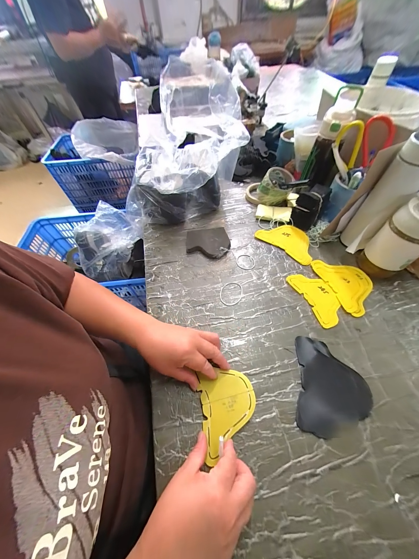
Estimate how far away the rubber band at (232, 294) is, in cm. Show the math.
Opposite edges: (231, 282), (231, 306)
Actual size ≈ 5.3 cm
Apparent size = 306 − 282 = 24 px
Focal length ≈ 190 px
Distance = focal length × actual size / apparent size = 190 × 5.3 / 24 = 42.0 cm
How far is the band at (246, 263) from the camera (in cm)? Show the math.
Opposite edges: (236, 262), (255, 262)
Actual size ≈ 4.6 cm
Apparent size = 255 − 236 = 19 px
Distance = focal length × actual size / apparent size = 190 × 4.6 / 19 = 46.0 cm
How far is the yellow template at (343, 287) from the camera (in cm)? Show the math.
Opposite edges: (316, 259), (361, 316)
Actual size ≈ 16.2 cm
Apparent size = √((361 − 316)² + (316 − 259)²) = 73 px
Distance = focal length × actual size / apparent size = 190 × 16.2 / 73 = 42.2 cm
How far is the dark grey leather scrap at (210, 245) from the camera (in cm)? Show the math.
Opposite edges: (185, 243), (230, 243)
Actual size ≈ 11.5 cm
Apparent size = 230 − 185 = 45 px
Distance = focal length × actual size / apparent size = 190 × 11.5 / 45 = 48.6 cm
